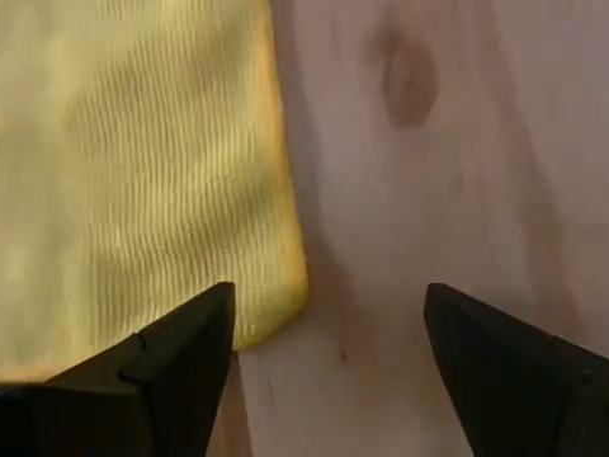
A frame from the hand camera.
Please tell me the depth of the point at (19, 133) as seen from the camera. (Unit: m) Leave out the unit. 0.133
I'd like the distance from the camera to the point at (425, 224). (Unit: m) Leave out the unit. 0.122
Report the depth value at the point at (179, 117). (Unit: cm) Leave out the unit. 13.1
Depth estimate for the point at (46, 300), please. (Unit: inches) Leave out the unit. 5.0
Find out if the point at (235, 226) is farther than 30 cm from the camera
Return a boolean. False
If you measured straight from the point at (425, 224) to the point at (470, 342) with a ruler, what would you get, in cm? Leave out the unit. 4.6
